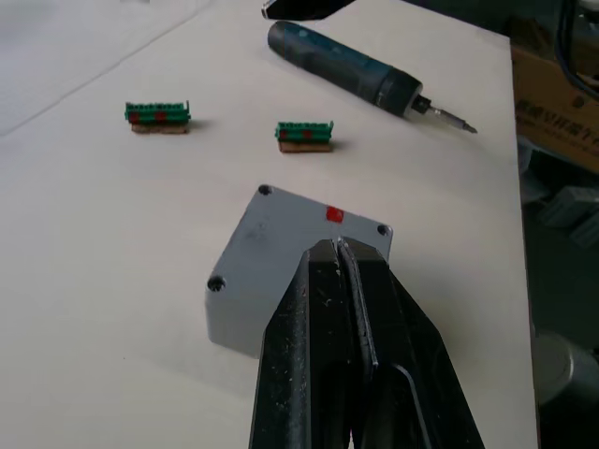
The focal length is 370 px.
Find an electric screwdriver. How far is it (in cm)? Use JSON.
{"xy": [381, 84], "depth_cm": 35.0}
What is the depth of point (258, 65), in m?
0.385
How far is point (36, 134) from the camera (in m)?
0.272
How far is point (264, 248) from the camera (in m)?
0.177
